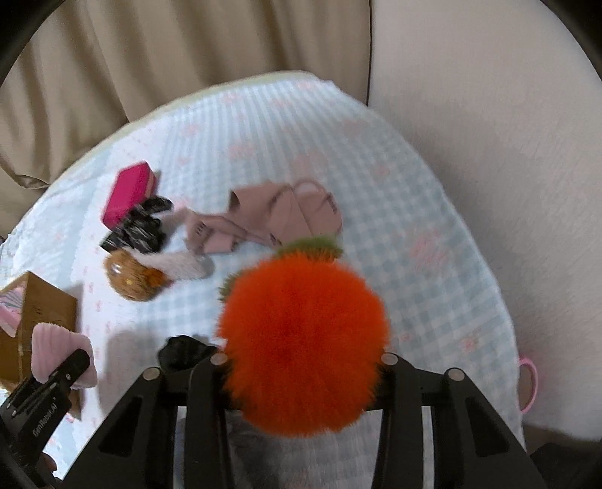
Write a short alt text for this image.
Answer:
Robot gripper with a fuzzy item above a cluttered, cloth-covered table.
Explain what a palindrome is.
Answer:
A palindrome is a word or phrase that reads the same forwards and backwards, such as "level".
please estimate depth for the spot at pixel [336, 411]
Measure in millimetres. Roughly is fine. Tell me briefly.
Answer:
Approximately 61 millimetres.
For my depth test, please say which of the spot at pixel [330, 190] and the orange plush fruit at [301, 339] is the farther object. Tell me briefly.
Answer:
Looks like the spot at pixel [330, 190].
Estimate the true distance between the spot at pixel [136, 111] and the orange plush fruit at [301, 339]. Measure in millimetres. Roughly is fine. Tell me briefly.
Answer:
~804 millimetres
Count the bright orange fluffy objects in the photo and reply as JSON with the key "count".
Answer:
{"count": 1}
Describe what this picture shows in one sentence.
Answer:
A black gripper is at a fluffy orange object with green on top, over a table with a pale checked cloth and several small items scattered on it.
